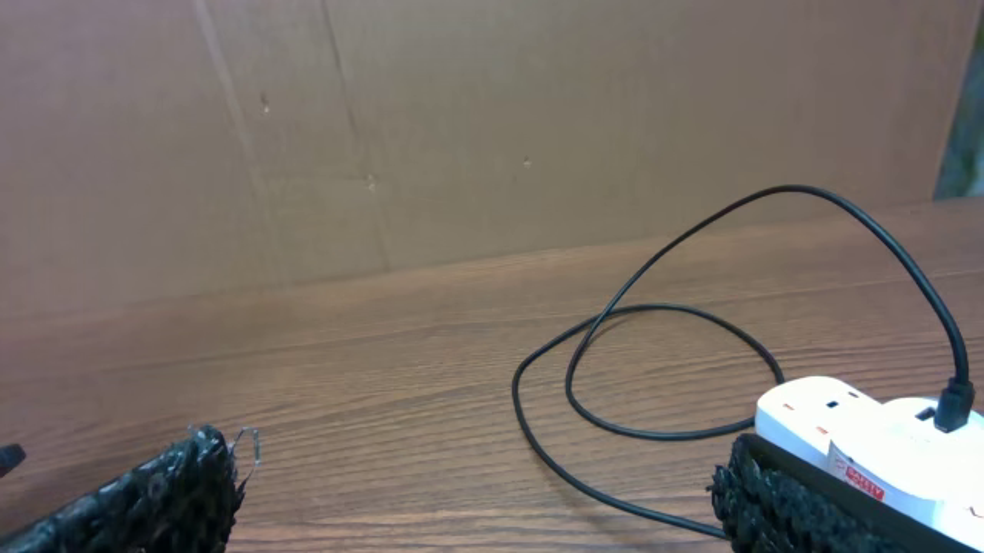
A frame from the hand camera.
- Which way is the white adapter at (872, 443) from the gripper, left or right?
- right
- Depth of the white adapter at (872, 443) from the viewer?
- about 0.242 m
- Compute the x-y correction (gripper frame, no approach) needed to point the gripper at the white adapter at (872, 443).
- right: 0.188 m, down: 0.105 m
